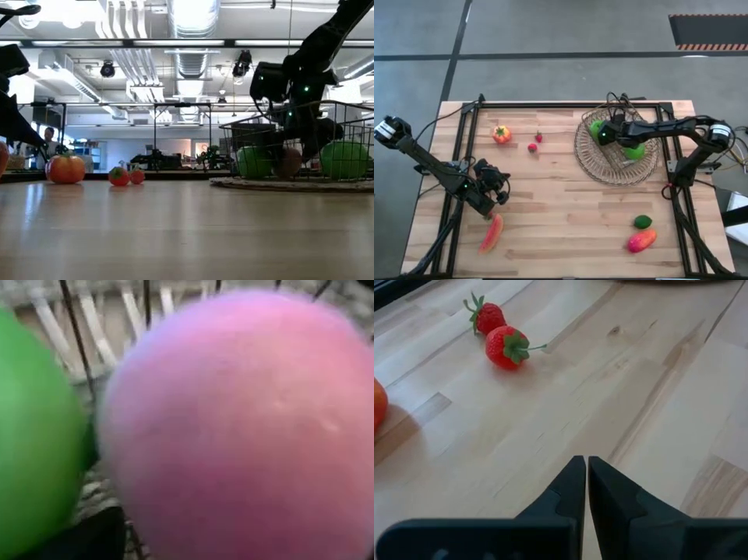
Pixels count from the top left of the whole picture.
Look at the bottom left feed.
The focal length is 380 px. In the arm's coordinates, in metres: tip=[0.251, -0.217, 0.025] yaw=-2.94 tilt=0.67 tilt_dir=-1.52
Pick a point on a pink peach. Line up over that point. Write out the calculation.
Pink peach: pixel (252, 447)
Going straight down, the gripper lands at: (253, 530)
Gap right in the image ≈ -0.011 m
Gap up in the image ≈ 0.007 m
Image right, in the arm's axes = (cos(yaw), sin(yaw)) = (cos(-2.94), sin(-2.94)) = (-0.980, -0.200)
Image up, in the arm's axes = (-sin(yaw), cos(yaw)) = (0.200, -0.980)
Move = gap right × image right + gap up × image up = -0.011 × (-0.980, -0.200) + 0.007 × (0.200, -0.980) = (0.012, -0.005) m
Target = tip + move = (0.251, -0.217) + (0.012, -0.005) = (0.263, -0.222) m
Distance to move = √(0.012² + (-0.005)²) = 0.013 m
Lined up already (within 0.02 m)? 0.013 < 0.02, so yes
